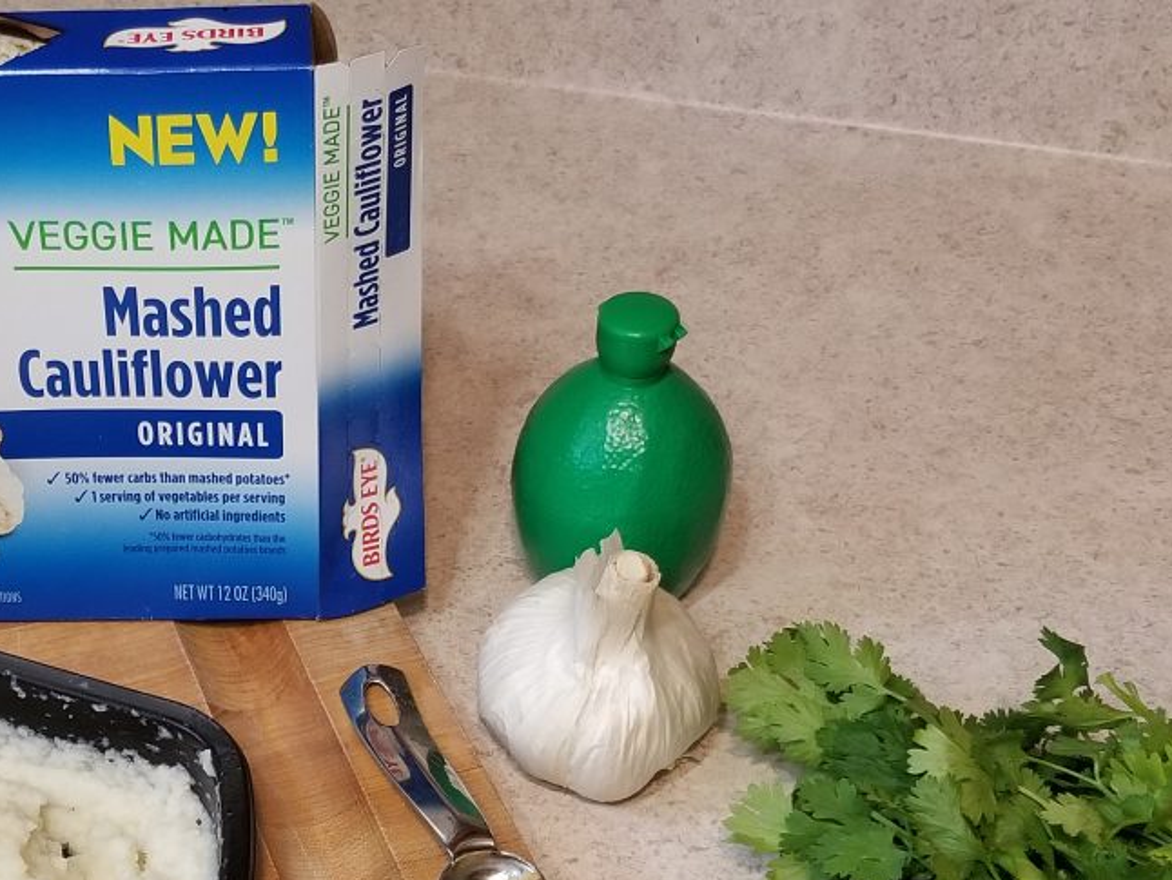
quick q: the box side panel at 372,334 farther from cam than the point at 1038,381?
no
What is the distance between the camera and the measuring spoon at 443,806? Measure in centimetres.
Somewhere near 57.5 cm.
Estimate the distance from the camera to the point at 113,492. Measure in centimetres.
About 61.4 cm.
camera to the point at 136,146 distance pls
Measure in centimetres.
Estimated at 56.3 cm.
